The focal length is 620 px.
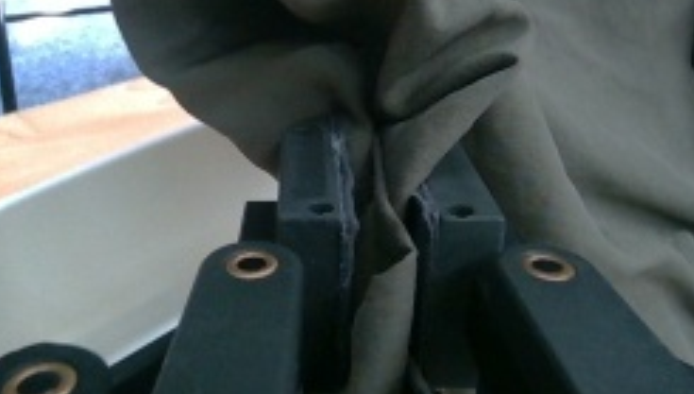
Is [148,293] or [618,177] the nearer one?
[618,177]

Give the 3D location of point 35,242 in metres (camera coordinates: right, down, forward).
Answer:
(-0.114, 0.017, 0.219)

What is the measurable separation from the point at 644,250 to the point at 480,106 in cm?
10.4

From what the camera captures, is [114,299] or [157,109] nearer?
[114,299]

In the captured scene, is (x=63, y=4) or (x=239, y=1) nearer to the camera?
(x=239, y=1)

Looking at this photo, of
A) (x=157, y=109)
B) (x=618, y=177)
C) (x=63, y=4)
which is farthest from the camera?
(x=63, y=4)

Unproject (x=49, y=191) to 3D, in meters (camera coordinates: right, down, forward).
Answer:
(-0.106, -0.002, 0.212)

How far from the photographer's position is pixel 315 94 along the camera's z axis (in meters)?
0.107

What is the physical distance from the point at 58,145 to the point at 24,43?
1.073 meters

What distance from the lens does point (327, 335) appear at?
8.3 centimetres

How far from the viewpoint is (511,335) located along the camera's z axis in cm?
7.1

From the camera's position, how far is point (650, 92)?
196mm

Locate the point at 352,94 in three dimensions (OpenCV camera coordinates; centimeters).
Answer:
(0.1, -1.7, 10.4)

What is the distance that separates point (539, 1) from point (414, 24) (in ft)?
0.367

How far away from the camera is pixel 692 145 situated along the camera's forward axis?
198mm

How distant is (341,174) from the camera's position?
92 millimetres

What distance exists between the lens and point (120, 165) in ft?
0.755

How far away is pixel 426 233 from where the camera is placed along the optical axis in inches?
3.22

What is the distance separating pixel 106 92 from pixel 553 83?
0.299 m

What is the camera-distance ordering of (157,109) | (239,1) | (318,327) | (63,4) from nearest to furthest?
1. (318,327)
2. (239,1)
3. (157,109)
4. (63,4)

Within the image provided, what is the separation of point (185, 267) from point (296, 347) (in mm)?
252

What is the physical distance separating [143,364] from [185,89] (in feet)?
0.190

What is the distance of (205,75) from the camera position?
0.110 metres
